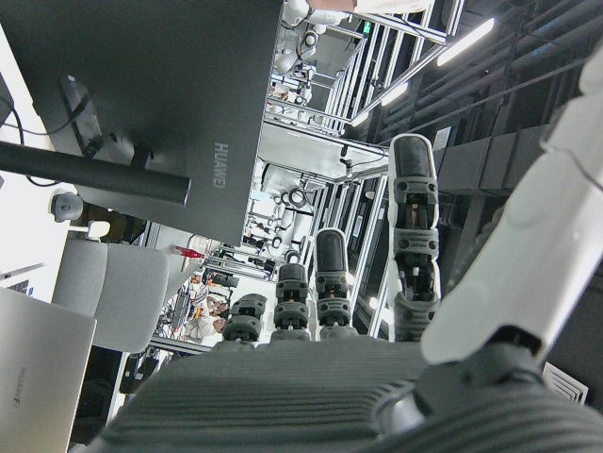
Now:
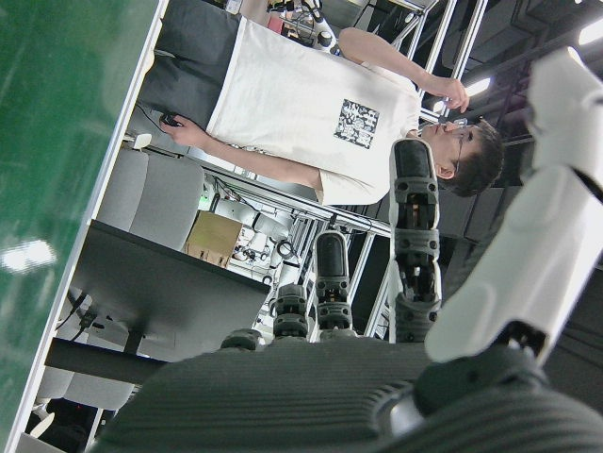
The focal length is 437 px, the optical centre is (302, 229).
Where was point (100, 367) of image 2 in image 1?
[107, 181]
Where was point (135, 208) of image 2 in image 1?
hidden
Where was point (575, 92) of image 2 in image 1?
out of view
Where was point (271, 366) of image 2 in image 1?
on the gripper
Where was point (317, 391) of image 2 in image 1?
on the gripper
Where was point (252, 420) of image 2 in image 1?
on the gripper
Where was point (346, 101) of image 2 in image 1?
out of view
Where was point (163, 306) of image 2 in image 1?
[168, 87]
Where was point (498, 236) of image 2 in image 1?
on the gripper
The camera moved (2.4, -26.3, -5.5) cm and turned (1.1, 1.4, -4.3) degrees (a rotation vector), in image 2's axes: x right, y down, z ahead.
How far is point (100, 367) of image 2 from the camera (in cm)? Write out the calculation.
Match in image 1: (107, 181)
Lens distortion: small
Without the rotation = (107, 181) rotated by (-1.1, -1.4, 4.3) degrees = (98, 174)
Parallax in y = 174 - 367 = -193 px
Pixels from centre = 174 - 229 = -55 px
Depth = (focal length · move down - pixels from centre · move ahead) / parallax = (437 · (-26.3) - (-55) · (-5.5)) / (-193) = (-11493.1 - 302.5) / (-193) = -11795.6 / (-193) = 61.1 cm
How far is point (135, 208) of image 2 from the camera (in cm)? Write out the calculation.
Match in image 1: hidden, so can't triangulate
Depth by eye ≈ 181.8 cm
